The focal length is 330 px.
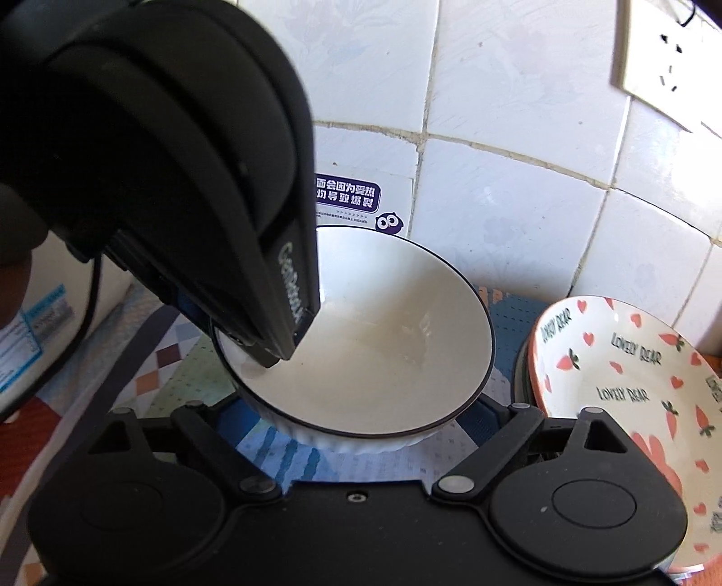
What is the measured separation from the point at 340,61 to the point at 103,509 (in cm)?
26.9

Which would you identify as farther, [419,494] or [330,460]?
[330,460]

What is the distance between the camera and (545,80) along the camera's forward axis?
16.8 centimetres

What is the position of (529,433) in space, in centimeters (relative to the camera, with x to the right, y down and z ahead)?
(4.4, 3.1, 7.3)

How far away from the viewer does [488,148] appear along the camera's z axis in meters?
0.21

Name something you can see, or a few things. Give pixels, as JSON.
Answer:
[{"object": "wall socket", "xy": [664, 59]}]

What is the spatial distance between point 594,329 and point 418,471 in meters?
0.17

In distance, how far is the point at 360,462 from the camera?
152 millimetres

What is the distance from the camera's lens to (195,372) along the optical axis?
7.06 inches

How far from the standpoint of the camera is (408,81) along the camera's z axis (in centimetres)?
19.6

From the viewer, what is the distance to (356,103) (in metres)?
0.21

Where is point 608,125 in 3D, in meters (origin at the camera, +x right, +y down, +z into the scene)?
(0.192, -0.142, 0.170)

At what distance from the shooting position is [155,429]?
0.08 metres

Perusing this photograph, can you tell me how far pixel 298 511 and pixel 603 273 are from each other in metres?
0.31

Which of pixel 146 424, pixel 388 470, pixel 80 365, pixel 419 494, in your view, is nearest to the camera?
pixel 419 494

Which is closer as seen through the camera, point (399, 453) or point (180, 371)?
point (399, 453)

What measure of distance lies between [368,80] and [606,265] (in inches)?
9.86

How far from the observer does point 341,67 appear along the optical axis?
197 millimetres
